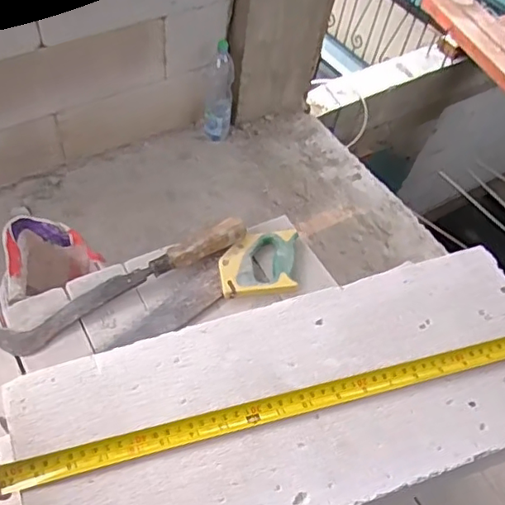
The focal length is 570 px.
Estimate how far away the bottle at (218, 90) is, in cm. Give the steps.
Edges: (223, 39), (215, 141)
Physical span ≈ 33.0 cm
Span in the image = √((223 − 215)² + (141 − 39)²) = 102 px
Depth = focal length × physical span ÷ span in the image = 570 × 33.0 ÷ 102 = 184.4 cm
